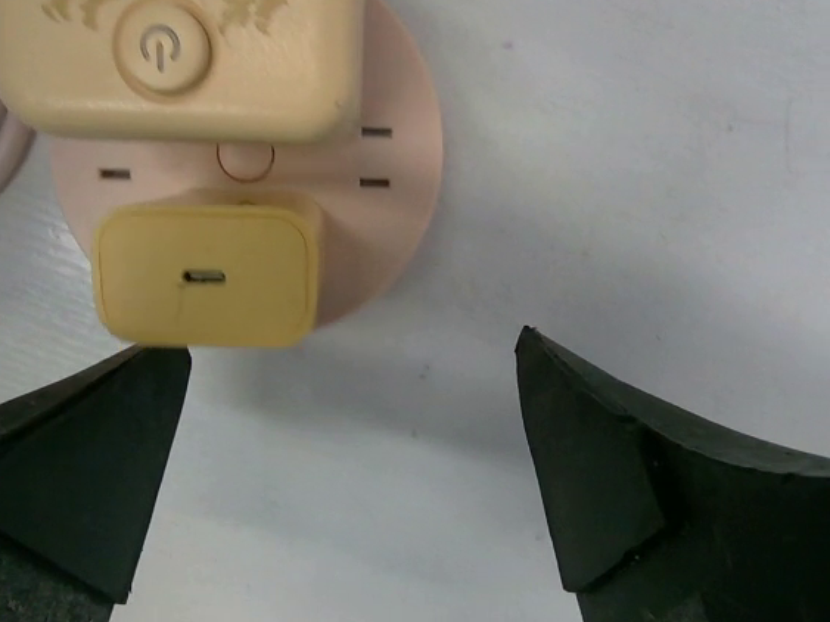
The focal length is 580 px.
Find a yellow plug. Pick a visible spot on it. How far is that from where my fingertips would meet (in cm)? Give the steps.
Where the fingertips would meet: pixel (349, 344), depth ≈ 14.9 cm
Yellow plug: pixel (215, 268), depth ≈ 10.8 cm
Ahead = object depth - fingertip depth = 10.8 - 14.9 = -4.1 cm
Right of the fingertips ≈ -2.3 cm
Down from the fingertips ≈ -1.9 cm
Straight-line distance = √(ahead² + right² + down²) = √((-4.1)² + (-2.3)² + (-1.9)²) = 5.1 cm
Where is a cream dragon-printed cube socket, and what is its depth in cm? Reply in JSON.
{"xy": [176, 31], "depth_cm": 8.5}
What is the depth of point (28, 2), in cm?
8.5
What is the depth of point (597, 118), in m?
0.174
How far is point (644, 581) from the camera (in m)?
0.079
